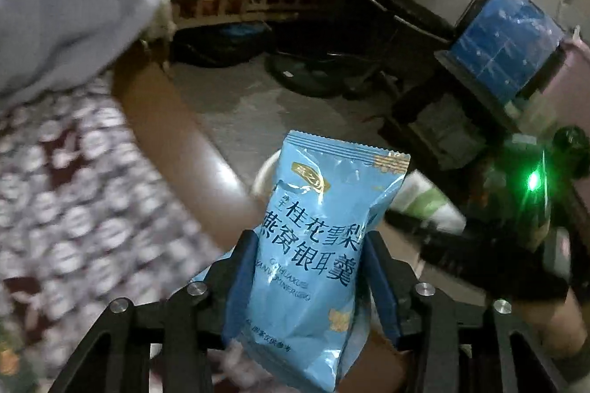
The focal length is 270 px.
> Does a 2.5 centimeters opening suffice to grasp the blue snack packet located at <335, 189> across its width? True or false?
false
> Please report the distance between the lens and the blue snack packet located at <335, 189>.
126 millimeters
